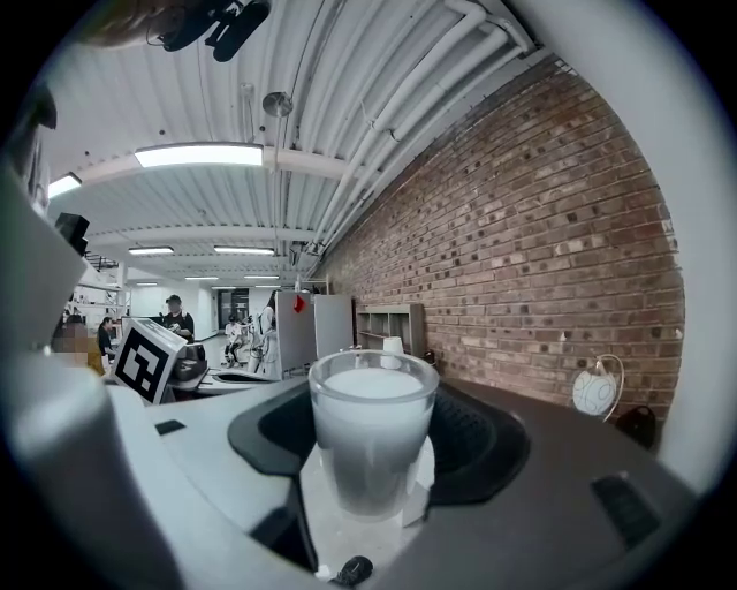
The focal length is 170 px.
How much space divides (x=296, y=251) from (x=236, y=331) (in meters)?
2.37

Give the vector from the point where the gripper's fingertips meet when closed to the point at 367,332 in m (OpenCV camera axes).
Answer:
(-0.038, 0.318, 1.607)

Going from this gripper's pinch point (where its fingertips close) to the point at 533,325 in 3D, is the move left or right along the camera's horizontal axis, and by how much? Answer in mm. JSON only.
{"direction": "right", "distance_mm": 722}

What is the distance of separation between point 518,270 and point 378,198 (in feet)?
5.23

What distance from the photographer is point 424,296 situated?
1236 millimetres

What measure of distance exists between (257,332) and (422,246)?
6.551ft

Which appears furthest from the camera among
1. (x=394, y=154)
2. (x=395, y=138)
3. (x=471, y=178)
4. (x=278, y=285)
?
(x=278, y=285)

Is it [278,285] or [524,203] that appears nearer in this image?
[524,203]

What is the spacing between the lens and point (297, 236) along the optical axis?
3.20 meters

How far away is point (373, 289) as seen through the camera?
6.265 feet

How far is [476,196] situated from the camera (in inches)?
32.52

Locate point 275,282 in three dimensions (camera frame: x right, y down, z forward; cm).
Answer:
(-258.2, -33.0, 430.5)

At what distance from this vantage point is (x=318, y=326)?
2045 mm

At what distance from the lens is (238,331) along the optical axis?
3.50 metres

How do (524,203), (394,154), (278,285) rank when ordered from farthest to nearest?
(278,285)
(394,154)
(524,203)

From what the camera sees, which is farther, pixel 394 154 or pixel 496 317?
pixel 394 154

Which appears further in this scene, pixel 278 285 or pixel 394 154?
pixel 278 285

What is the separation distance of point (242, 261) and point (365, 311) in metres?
3.85

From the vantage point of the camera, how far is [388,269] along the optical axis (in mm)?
1636

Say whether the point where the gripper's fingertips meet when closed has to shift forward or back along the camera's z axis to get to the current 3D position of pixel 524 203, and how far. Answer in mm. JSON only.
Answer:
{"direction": "forward", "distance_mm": 496}

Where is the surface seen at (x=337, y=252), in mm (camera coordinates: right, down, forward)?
(-621, -763, 3058)

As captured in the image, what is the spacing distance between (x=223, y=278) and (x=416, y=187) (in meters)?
4.91

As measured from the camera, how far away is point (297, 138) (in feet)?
4.20

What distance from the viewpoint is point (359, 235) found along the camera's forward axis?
7.265 feet

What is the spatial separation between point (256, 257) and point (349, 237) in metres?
2.70

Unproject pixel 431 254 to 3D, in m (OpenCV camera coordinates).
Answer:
(0.410, -0.287, 1.164)

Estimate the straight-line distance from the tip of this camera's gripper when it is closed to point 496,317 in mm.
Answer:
919
